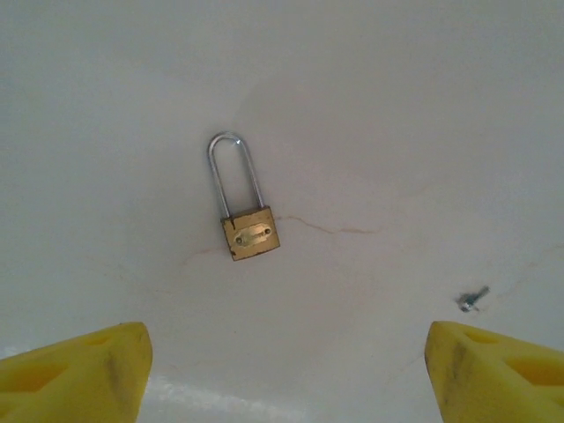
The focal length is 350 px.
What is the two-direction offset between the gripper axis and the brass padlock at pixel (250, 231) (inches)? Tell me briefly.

You'd move 0.8 inches left and 1.0 inches down.

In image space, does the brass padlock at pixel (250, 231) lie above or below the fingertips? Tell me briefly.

The brass padlock at pixel (250, 231) appears above the fingertips in the photo.

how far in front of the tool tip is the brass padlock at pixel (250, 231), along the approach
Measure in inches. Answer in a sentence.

The gripper's remaining advance to be level with the brass padlock at pixel (250, 231) is 4.2 inches.

